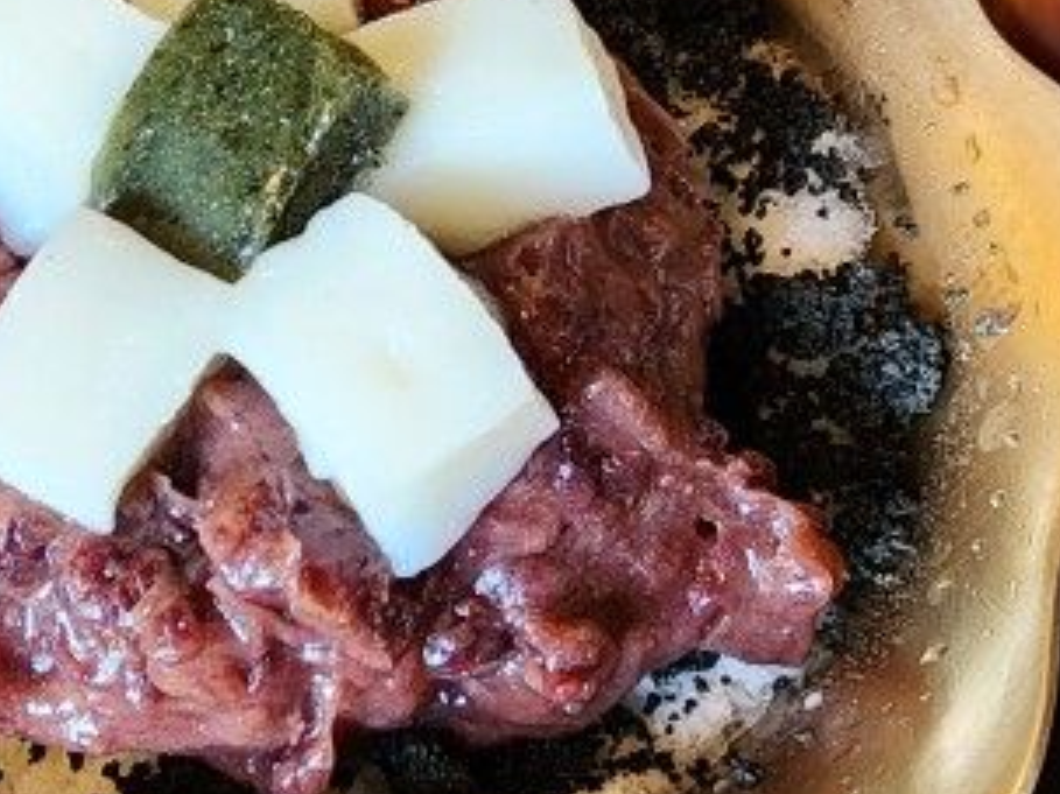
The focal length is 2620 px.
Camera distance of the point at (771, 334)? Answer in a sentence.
The distance from the camera to the point at (771, 334) is 27.4 cm.

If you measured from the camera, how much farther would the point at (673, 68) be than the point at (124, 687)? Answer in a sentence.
The point at (673, 68) sits deeper in the scene than the point at (124, 687), by 5.1 cm.

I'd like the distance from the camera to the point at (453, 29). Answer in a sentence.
The picture puts the point at (453, 29) at a depth of 25.2 cm.

